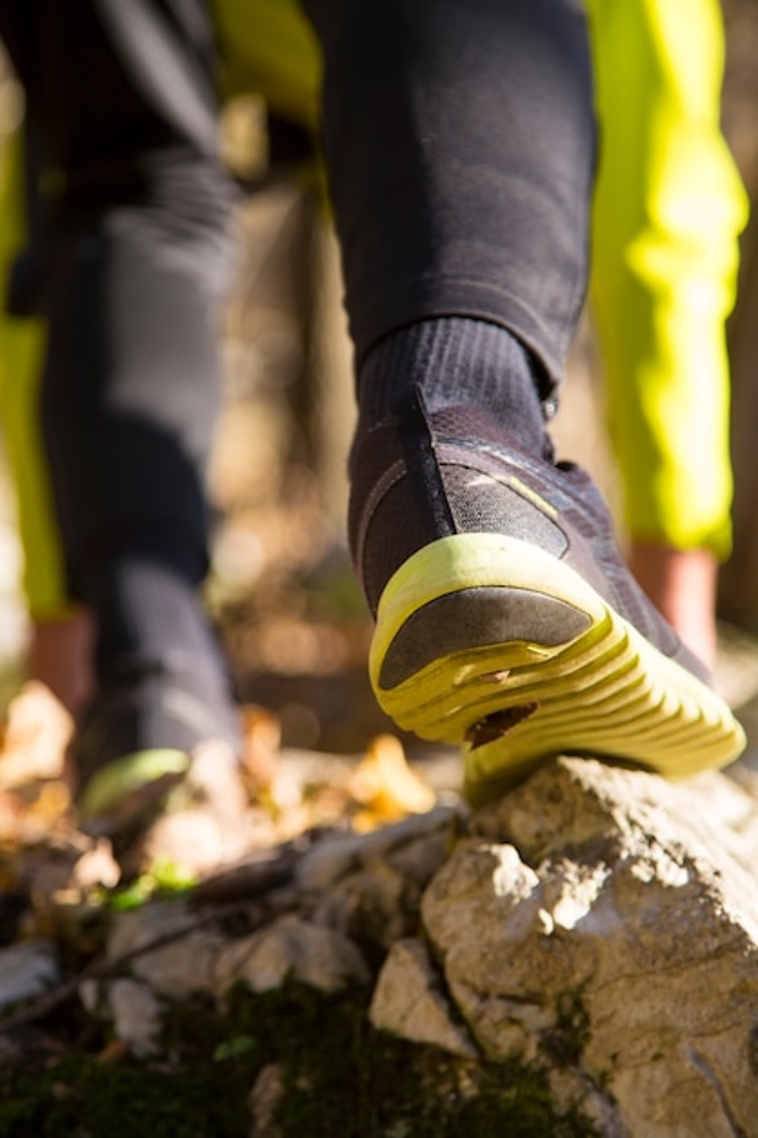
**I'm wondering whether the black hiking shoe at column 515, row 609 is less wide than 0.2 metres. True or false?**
True

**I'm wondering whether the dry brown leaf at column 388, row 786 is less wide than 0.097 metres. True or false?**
True

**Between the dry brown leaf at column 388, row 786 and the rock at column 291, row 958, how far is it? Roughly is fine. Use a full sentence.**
The rock at column 291, row 958 and the dry brown leaf at column 388, row 786 sit about 0.31 metres from each other.

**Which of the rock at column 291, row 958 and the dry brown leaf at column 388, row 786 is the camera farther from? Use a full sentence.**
Of the rock at column 291, row 958 and the dry brown leaf at column 388, row 786, the one with the larger depth is the dry brown leaf.

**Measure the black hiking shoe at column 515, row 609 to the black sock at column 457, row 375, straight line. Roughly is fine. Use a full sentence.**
The Euclidean distance from the black hiking shoe at column 515, row 609 to the black sock at column 457, row 375 measures 0.14 metres.

